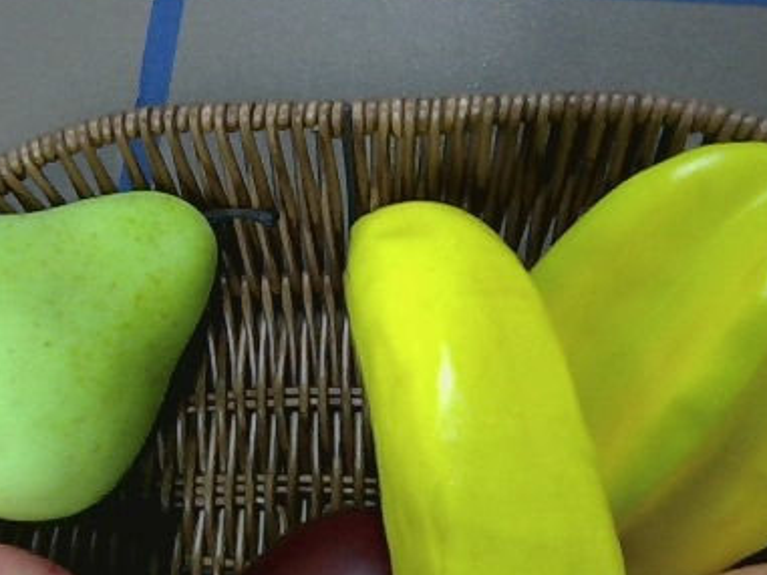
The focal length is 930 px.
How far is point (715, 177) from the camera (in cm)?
17.9
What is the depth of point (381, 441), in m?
0.166
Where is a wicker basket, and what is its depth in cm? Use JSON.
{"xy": [258, 449], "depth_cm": 25.0}
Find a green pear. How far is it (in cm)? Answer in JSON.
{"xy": [5, 348], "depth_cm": 18.9}
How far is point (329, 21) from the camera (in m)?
0.271
